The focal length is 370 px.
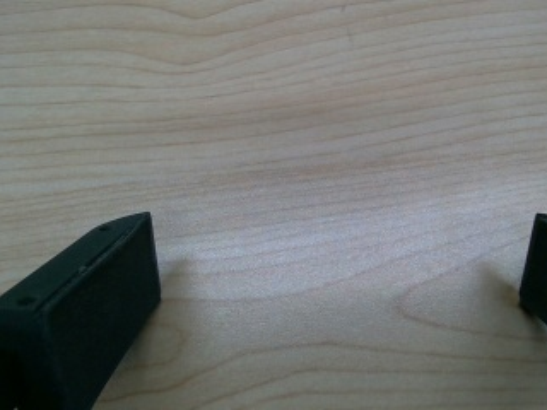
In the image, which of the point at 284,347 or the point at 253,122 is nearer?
the point at 284,347

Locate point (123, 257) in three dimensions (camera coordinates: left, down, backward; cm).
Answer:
(2.9, 1.0, -7.4)

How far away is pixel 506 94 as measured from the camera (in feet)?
0.390

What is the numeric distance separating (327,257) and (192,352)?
42 mm

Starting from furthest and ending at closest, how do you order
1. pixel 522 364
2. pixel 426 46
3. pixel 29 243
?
pixel 426 46 > pixel 29 243 > pixel 522 364

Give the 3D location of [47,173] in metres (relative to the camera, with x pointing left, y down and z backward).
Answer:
(0.069, -0.010, -0.120)

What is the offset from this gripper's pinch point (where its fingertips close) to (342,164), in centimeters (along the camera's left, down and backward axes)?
(-0.2, -2.0, 0.0)

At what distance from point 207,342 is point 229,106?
74 mm

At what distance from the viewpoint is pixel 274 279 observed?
99 mm

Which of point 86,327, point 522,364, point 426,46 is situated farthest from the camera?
point 426,46

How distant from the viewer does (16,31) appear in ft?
0.494

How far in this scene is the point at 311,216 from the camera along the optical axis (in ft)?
0.347

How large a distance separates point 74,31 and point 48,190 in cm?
6.9

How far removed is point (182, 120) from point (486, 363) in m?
0.112

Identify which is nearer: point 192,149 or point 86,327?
point 86,327

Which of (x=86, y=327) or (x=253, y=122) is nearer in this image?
(x=86, y=327)

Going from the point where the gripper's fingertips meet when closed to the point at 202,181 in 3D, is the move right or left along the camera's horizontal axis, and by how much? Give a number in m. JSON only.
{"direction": "left", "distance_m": 0.041}

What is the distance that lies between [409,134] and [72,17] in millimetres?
137

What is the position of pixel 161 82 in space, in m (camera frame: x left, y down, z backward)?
(0.039, -0.043, -0.133)

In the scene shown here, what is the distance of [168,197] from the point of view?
11.3cm

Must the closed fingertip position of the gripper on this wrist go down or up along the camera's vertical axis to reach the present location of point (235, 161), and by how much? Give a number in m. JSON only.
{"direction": "up", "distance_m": 0.021}

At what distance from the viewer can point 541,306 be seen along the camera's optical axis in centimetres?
7.5

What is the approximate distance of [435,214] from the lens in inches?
4.05

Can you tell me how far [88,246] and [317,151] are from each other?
6.9 cm

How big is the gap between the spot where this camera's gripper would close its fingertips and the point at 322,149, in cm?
2.5

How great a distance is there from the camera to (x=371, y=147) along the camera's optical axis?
0.374 feet

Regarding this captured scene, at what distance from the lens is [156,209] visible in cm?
11.1
